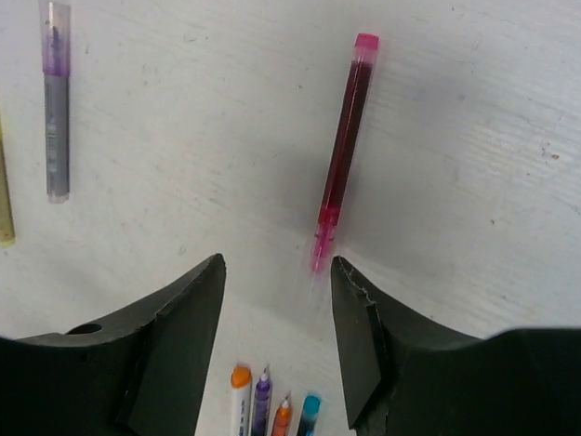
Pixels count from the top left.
farther from camera: point (412, 194) or point (237, 305)? -> Point (237, 305).
Checking: how far is point (519, 173) from point (237, 305)? -> 162 millimeters.
Distance from camera to point (455, 114): does it exceed 300 millimeters? (Y/N) -> N.
I want to know how far point (389, 168) is from point (412, 194). -> 16 millimeters.
What's the depth of point (519, 173) in this frame? -> 151 millimeters.
